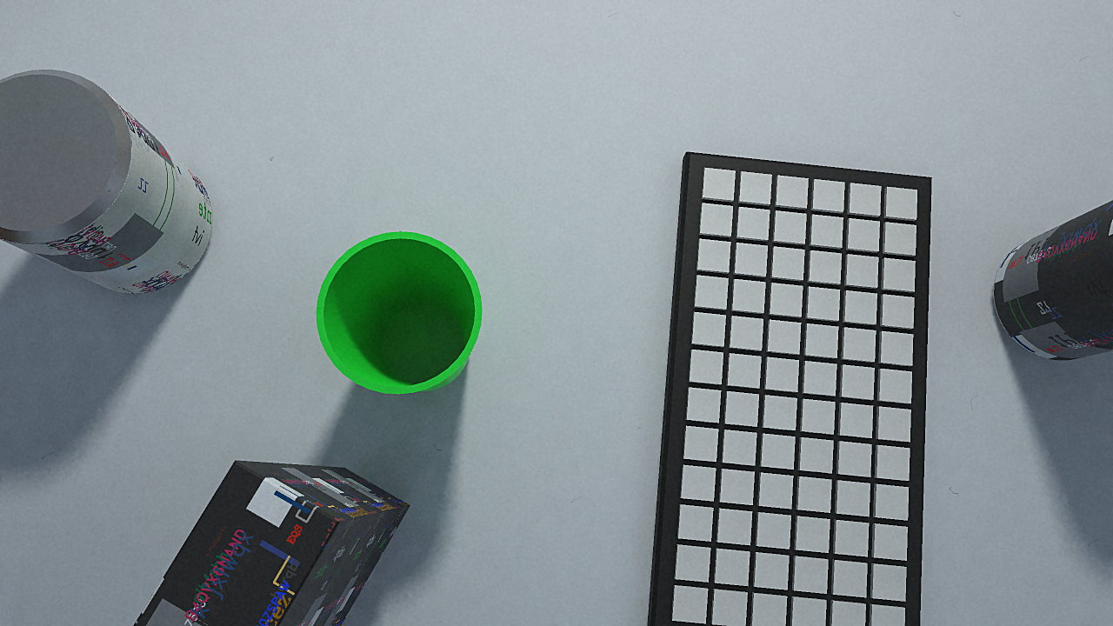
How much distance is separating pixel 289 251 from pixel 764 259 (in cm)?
24.4

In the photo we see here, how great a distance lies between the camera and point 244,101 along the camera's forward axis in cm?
49.7

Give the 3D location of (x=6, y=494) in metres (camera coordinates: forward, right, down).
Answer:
(0.457, -0.269, 0.089)

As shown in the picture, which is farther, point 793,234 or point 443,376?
point 793,234

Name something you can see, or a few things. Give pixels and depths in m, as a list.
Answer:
- cup (399, 313): 0.476 m

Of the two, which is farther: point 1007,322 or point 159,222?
point 1007,322

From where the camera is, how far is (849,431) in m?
0.460

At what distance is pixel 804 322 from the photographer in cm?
47.2

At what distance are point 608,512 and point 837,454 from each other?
4.60 inches

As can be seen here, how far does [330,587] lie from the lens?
343 mm

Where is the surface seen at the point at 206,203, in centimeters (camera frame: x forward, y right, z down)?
(47.3, -17.7, -5.6)

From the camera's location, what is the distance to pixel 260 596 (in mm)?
280

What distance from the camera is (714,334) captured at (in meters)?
0.466

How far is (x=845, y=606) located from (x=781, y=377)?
0.112 meters

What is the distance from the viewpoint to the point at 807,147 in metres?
0.503

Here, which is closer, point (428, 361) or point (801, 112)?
point (428, 361)

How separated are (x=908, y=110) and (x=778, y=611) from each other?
27.4 cm

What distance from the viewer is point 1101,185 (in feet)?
1.658
